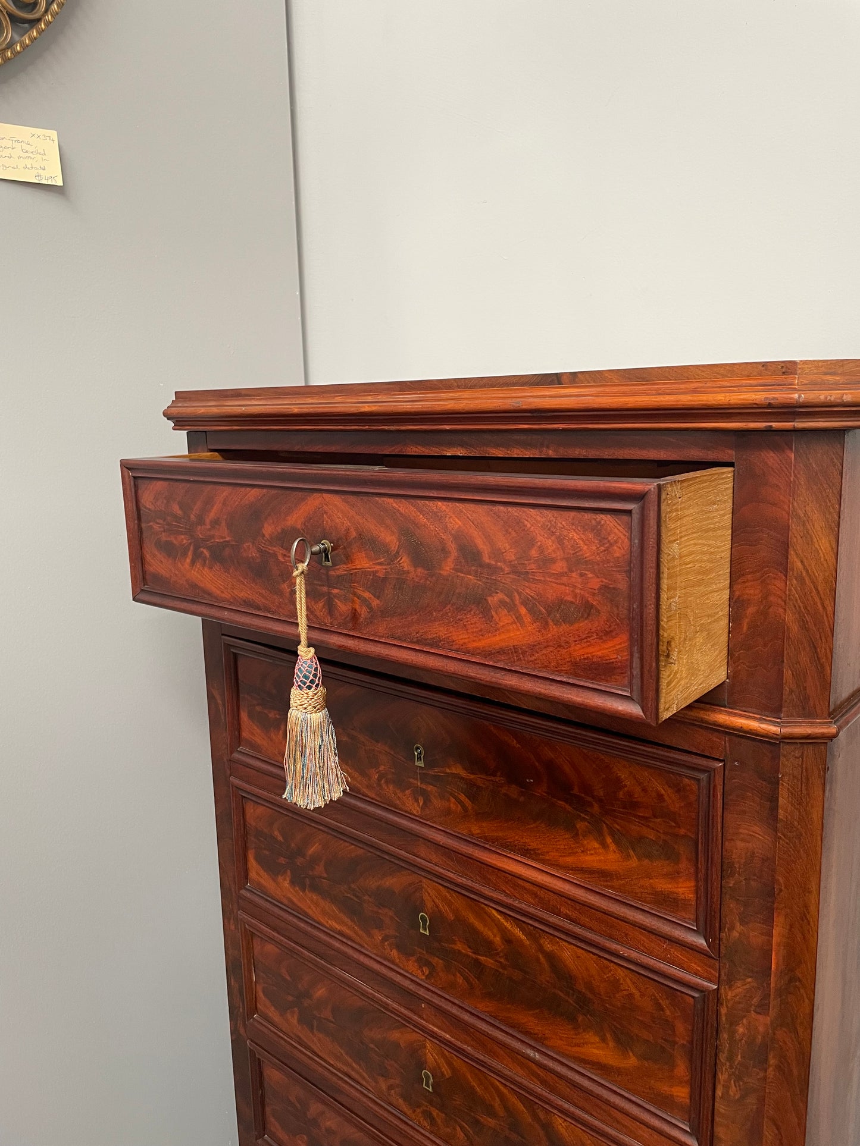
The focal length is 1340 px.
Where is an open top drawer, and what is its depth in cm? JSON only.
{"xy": [456, 570], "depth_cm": 118.1}
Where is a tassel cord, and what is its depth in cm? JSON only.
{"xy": [302, 611], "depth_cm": 130.1}
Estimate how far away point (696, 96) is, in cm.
159.0
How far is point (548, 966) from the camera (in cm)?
136.9
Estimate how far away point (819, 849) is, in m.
1.188
